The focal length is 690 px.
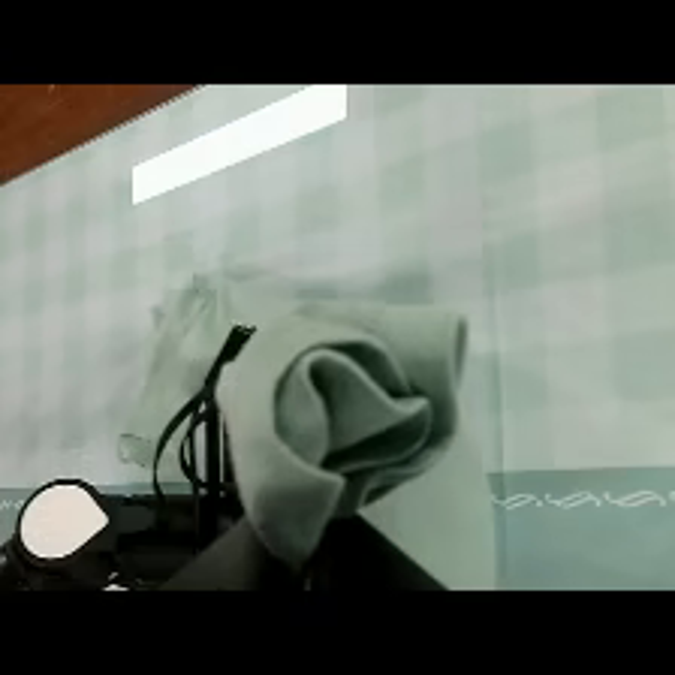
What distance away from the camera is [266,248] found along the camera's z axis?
587 millimetres

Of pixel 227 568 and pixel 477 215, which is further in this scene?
pixel 477 215

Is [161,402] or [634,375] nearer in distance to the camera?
[634,375]

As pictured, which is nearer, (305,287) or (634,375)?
(634,375)

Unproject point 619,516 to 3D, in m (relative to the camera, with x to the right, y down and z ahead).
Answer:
(0.188, 0.082, 0.400)

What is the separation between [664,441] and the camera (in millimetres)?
392

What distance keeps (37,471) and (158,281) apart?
0.256 m

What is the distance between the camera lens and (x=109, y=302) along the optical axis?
27.75 inches

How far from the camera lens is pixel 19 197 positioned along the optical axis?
2.713 ft

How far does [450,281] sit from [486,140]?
0.100 metres

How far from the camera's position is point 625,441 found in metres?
0.404

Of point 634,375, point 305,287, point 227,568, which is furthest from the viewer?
point 305,287

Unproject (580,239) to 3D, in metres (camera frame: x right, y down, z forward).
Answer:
(0.179, -0.085, 0.432)

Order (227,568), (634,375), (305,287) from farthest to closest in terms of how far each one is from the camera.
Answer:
(305,287) > (634,375) > (227,568)

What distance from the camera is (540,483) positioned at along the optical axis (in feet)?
1.406

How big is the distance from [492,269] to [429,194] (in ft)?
0.256

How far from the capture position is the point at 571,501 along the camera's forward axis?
1.368 ft

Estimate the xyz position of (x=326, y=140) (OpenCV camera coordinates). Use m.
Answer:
(0.027, -0.190, 0.559)

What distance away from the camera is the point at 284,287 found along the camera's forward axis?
57.1 centimetres

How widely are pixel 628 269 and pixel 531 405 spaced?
9.9 centimetres

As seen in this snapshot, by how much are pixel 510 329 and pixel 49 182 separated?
1.883 ft

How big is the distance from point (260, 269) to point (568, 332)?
262 mm

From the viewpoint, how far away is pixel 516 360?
44.7 cm
